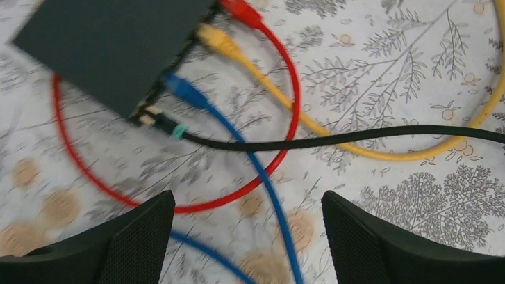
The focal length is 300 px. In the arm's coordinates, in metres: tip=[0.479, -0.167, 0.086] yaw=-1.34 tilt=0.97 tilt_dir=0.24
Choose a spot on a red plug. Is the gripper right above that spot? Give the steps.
Red plug: pixel (234, 5)
Spot straight below the gripper: (251, 191)
Gap right in the image ≈ -0.012 m
Gap up in the image ≈ 0.133 m
Image right, in the arm's axes = (cos(yaw), sin(yaw)) = (cos(-1.34), sin(-1.34)) = (0.229, -0.973)
Image up, in the arm's axes = (-sin(yaw), cos(yaw)) = (0.973, 0.229)
Move = gap right × image right + gap up × image up = -0.012 × (0.229, -0.973) + 0.133 × (0.973, 0.229) = (0.127, 0.042) m
Target = tip + move = (0.479, -0.167) + (0.127, 0.042) = (0.606, -0.125) m
Length of the move = √(0.127² + 0.042²) = 0.134 m
Lined up (within 0.02 m)? 0.134 ≥ 0.02, so no
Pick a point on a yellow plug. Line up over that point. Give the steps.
Yellow plug: pixel (212, 36)
Spot straight below the gripper: (251, 191)
Gap right in the image ≈ -0.028 m
Gap up in the image ≈ 0.109 m
Image right, in the arm's axes = (cos(yaw), sin(yaw)) = (cos(-1.34), sin(-1.34)) = (0.229, -0.973)
Image up, in the arm's axes = (-sin(yaw), cos(yaw)) = (0.973, 0.229)
Move = gap right × image right + gap up × image up = -0.028 × (0.229, -0.973) + 0.109 × (0.973, 0.229) = (0.100, 0.052) m
Target = tip + move = (0.479, -0.167) + (0.100, 0.052) = (0.579, -0.115) m
Length of the move = √(0.100² + 0.052²) = 0.113 m
Lined up before moving (within 0.02 m)? 0.113 ≥ 0.02, so no
